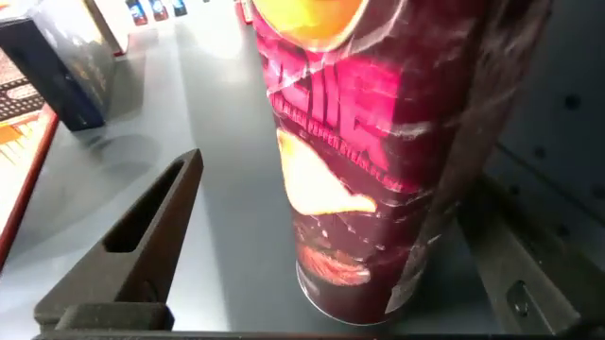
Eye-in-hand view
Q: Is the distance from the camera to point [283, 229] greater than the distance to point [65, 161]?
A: no
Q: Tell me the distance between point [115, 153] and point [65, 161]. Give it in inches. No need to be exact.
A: 2 inches or so.
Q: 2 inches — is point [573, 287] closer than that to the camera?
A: no
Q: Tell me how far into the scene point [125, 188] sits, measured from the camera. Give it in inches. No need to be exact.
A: Roughly 11 inches from the viewpoint.
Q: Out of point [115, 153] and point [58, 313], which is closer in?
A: That would be point [58, 313].
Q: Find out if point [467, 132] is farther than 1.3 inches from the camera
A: yes
